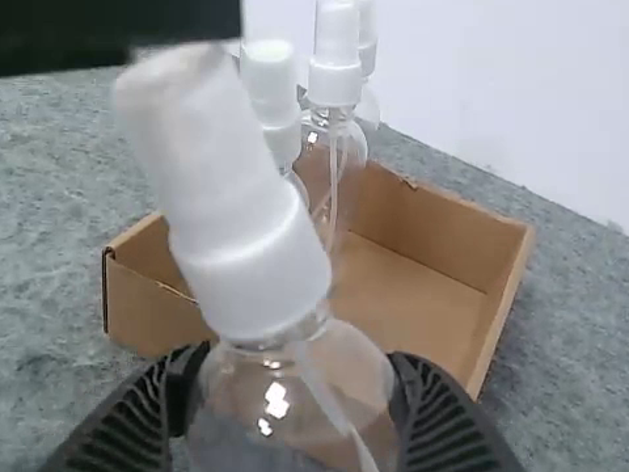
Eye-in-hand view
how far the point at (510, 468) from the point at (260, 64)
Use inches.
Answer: They're about 5.3 inches apart.
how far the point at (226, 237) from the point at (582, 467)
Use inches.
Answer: They're about 9.0 inches apart.
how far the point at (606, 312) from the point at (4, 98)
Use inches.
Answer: They're about 16.1 inches apart.
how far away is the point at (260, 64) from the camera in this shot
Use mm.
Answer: That's 179 millimetres.
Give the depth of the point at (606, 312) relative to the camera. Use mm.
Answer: Looks like 332 millimetres.
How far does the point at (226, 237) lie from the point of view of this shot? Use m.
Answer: About 0.088 metres.
